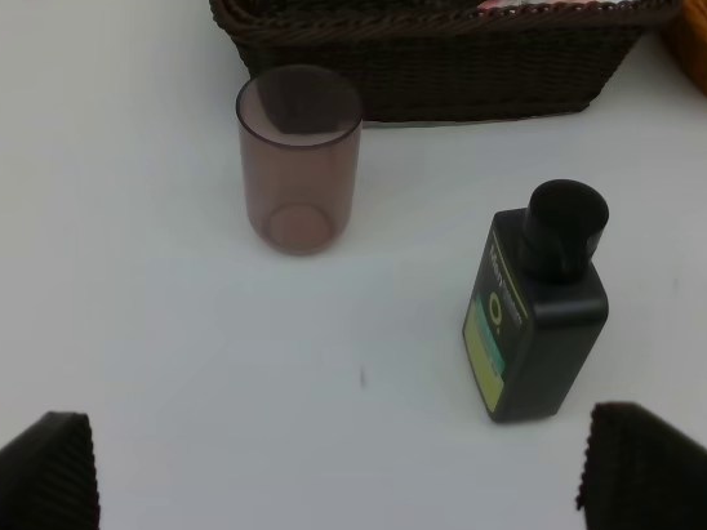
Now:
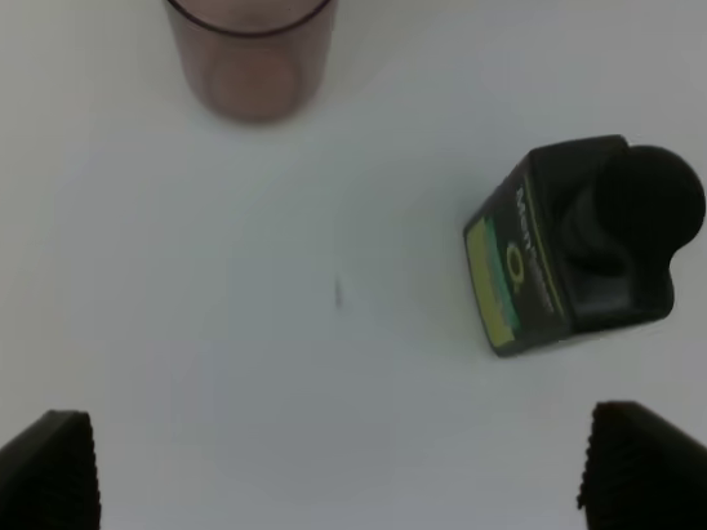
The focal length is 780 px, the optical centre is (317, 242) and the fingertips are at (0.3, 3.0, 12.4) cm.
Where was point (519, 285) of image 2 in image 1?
[499, 325]
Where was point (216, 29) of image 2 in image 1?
[275, 143]
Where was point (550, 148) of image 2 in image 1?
[508, 212]
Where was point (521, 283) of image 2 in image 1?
[500, 321]
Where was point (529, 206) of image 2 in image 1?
[498, 253]
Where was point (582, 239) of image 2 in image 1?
[531, 244]
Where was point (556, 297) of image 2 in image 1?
[522, 305]
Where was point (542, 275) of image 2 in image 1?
[511, 297]
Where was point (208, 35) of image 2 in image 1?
[270, 150]
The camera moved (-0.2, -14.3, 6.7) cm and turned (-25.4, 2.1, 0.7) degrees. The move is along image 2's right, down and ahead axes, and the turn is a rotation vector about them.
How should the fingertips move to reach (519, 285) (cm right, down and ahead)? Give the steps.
Same point in image 1: (499, 325)
Lens distortion: small
Without the rotation = (499, 325) rotated by (25.4, -2.1, -0.7) degrees = (476, -33)
Parallax in y = -33 - 285 = -318 px
Pixels from centre = -33 - 242 = -275 px
Depth = (focal length * move down - pixels from centre * move ahead) / parallax = (780 * (-14.3) - (-275) * 6.7) / (-318) = (-11154 - (-1842.5)) / (-318) = -9311.5 / (-318) = 29.3 cm
Right of the camera = (x - centre x) * depth / focal length = (519 - 317) * 29.3 / 780 = 7.6 cm
Down from the camera = (y - centre y) * depth / focal length = (285 - 242) * 29.3 / 780 = 1.6 cm
From the fingertips = (right, down, depth) - fingertips = (7.6, 1.6, 29.3) - (0.3, 3.0, 12.4) = (7.3, -1.4, 16.9) cm
Would the fingertips close on that exact spot? no
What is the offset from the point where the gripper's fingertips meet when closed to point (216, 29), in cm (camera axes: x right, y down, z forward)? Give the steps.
Same point in image 1: (275, 143)
Lens distortion: small
Without the rotation = (275, 143) rotated by (25.4, -2.1, -0.7) degrees = (232, -258)
Parallax in y = -258 - 29 = -287 px
Pixels from centre = -258 - 242 = -500 px
Depth = (focal length * move down - pixels from centre * move ahead) / parallax = (780 * (-14.3) - (-500) * 6.7) / (-287) = (-11154 - (-3350)) / (-287) = -7804 / (-287) = 27.2 cm
Right of the camera = (x - centre x) * depth / focal length = (216 - 317) * 27.2 / 780 = -3.5 cm
Down from the camera = (y - centre y) * depth / focal length = (29 - 242) * 27.2 / 780 = -7.4 cm
From the fingertips = (right, down, depth) - fingertips = (-3.5, -7.4, 27.2) - (0.3, 3.0, 12.4) = (-3.8, -10.4, 14.8) cm
Would the fingertips close on that exact spot? no
